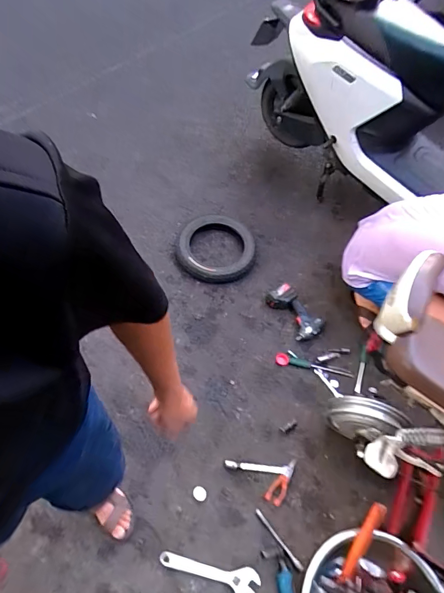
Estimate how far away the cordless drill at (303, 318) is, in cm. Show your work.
Edges: (271, 290), (315, 337)
Physical span parallel to the image plane ≈ 26.4 cm
Span in the image = √((315 − 271)² + (337 − 290)²) = 64 px
Focal length ≈ 390 px
Depth = focal length × physical span / span in the image = 390 × 26.4 / 64 = 160.9 cm
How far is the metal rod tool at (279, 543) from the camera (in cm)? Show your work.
Edges: (255, 510), (302, 571)
Physical span parallel to the image plane ≈ 24.1 cm
Span in the image = √((302 − 255)² + (571 − 510)²) = 77 px
Depth = focal length × physical span / span in the image = 390 × 24.1 / 77 = 122.1 cm
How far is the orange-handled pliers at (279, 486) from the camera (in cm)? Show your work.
Edges: (296, 461), (270, 503)
Physical span parallel to the image plane ≈ 16.4 cm
Span in the image = √((296 − 270)² + (503 − 461)²) = 49 px
Depth = focal length × physical span / span in the image = 390 × 16.4 / 49 = 130.5 cm
